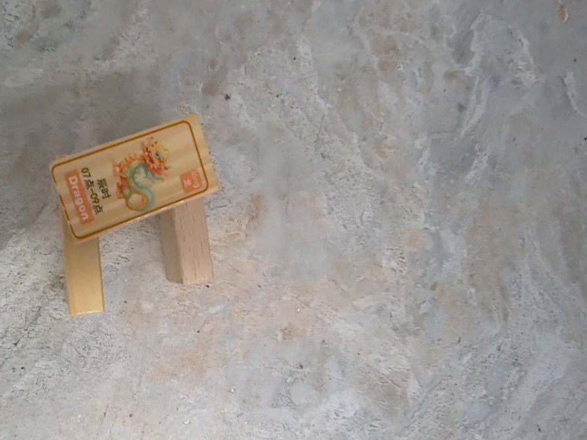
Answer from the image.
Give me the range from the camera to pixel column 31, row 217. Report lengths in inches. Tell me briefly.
Pixel column 31, row 217 is at a depth of 7.1 inches.
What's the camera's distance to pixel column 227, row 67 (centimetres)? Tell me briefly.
In this image, the depth of pixel column 227, row 67 is roughly 23.1 centimetres.
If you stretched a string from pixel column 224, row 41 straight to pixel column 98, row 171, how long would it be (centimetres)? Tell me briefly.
The distance from pixel column 224, row 41 to pixel column 98, row 171 is 10.4 centimetres.
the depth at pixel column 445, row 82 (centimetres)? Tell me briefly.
The camera sees pixel column 445, row 82 at a depth of 29.5 centimetres.
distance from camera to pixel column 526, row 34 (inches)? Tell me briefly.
From the lens, pixel column 526, row 34 is about 12.7 inches away.
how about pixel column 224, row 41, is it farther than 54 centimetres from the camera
no
